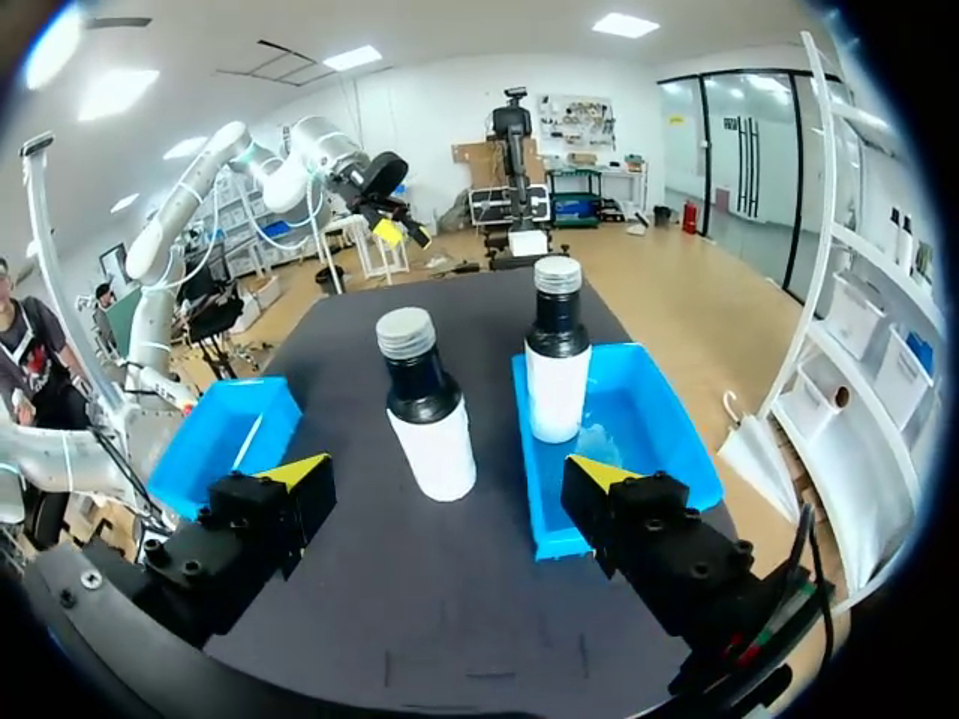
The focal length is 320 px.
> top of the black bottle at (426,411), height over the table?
It reaches 19.6 cm.
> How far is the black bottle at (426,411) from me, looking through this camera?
23.2 cm or so.
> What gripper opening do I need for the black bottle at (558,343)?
Somewhere near 6.0 cm.
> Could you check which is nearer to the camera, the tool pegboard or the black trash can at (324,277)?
I'd say the black trash can.
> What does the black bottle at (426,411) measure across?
6.2 cm, roughly.
